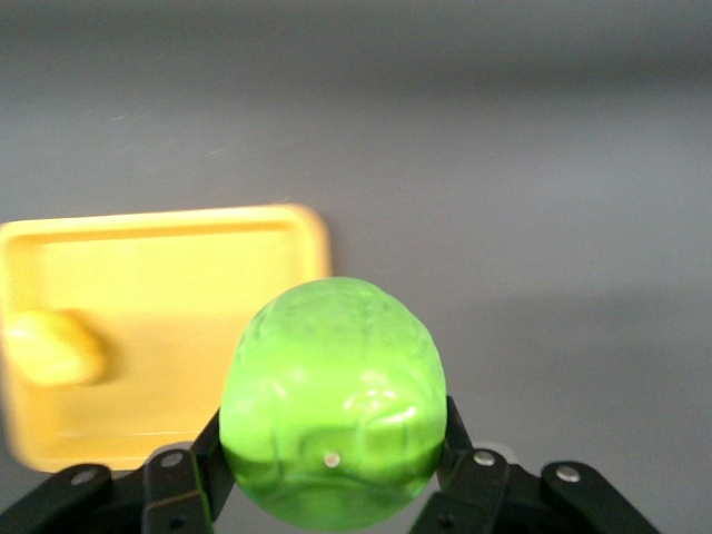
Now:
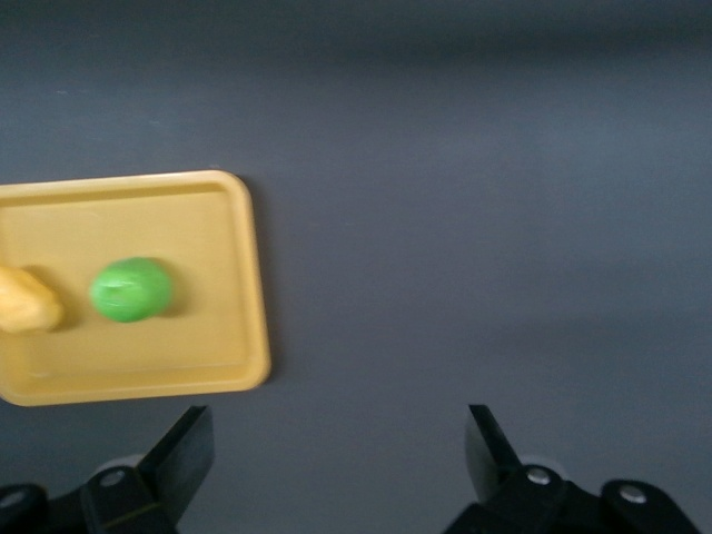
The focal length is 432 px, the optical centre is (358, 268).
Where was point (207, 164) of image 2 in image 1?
[275, 198]
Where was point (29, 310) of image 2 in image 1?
[65, 360]
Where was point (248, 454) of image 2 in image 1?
out of view
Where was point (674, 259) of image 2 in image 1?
out of view
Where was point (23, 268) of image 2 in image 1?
[63, 312]
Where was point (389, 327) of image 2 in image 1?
[474, 391]
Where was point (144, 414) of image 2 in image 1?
hidden
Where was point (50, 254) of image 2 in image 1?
[91, 296]
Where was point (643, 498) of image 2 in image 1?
on the gripper
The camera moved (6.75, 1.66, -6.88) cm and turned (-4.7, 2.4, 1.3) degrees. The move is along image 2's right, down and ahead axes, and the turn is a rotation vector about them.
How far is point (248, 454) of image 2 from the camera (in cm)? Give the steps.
Match in image 1: out of view, so can't triangulate
Depth ≈ 57.1 cm
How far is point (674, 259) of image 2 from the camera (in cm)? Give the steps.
Match in image 1: out of view, so can't triangulate
Depth ≈ 53.8 cm
